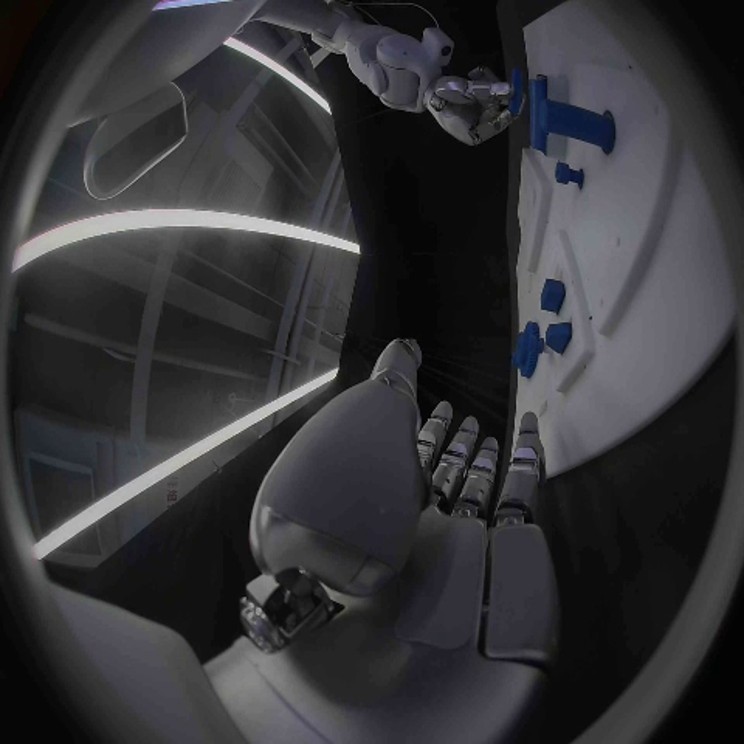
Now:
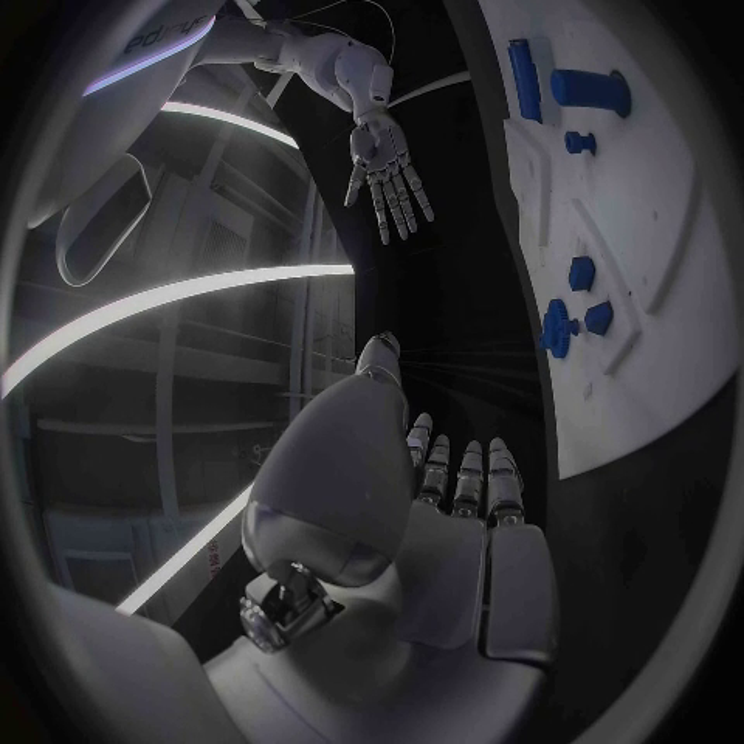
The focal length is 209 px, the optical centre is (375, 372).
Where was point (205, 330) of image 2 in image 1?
[203, 266]
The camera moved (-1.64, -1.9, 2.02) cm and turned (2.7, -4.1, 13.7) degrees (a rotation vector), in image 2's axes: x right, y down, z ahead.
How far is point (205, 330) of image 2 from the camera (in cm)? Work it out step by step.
In image 1: (203, 266)
Lens distortion: too large to triangulate
Estimated depth ≈ 169.5 cm
